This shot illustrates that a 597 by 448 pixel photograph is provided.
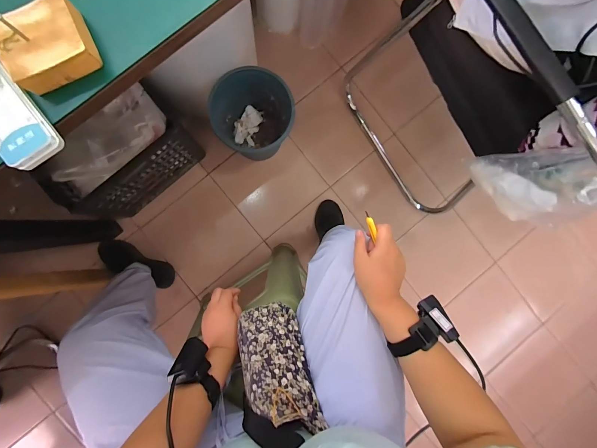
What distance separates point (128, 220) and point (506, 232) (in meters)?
1.34

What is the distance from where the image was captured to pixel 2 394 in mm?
982

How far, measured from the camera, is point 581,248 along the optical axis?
1.09 metres

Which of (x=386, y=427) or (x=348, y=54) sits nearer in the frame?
(x=386, y=427)

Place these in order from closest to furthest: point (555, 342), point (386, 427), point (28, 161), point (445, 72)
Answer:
point (28, 161)
point (386, 427)
point (445, 72)
point (555, 342)

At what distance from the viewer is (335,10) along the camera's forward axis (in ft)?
2.93

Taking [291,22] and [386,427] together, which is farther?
[291,22]

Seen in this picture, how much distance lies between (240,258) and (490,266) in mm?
912

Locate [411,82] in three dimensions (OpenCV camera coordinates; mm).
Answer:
(504, -628, 1290)

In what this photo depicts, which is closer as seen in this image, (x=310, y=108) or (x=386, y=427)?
(x=386, y=427)

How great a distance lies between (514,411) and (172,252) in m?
1.39

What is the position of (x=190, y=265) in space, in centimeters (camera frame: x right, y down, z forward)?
(-39.4, 15.2, 104.0)

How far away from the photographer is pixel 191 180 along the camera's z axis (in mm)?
1031

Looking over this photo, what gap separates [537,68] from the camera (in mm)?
447

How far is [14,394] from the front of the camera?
3.348ft

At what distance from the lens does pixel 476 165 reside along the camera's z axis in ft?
2.18

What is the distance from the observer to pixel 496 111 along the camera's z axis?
0.61 m

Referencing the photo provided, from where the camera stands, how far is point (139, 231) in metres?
1.04

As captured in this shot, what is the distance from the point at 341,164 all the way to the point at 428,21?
0.50m

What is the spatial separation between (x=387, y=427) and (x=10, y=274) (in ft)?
3.15

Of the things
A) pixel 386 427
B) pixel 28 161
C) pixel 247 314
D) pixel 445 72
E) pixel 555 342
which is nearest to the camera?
pixel 28 161

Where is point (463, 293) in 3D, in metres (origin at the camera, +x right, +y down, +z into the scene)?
(0.611, 0.260, 1.074)

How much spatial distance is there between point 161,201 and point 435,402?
994 millimetres
